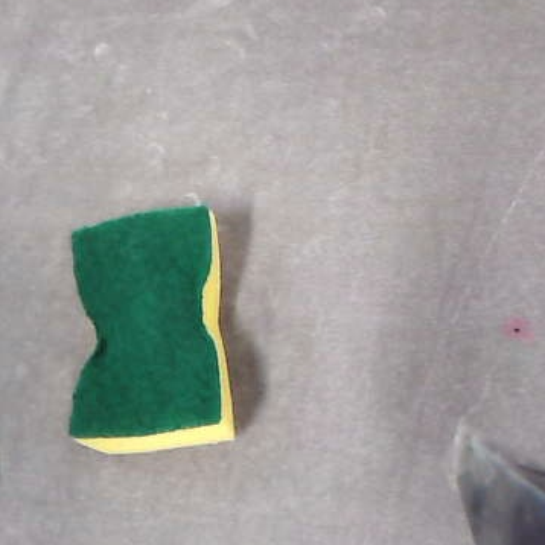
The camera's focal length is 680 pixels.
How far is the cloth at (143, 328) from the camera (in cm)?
29.4
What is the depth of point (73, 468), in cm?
31.3
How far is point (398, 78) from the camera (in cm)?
33.1
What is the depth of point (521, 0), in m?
0.33
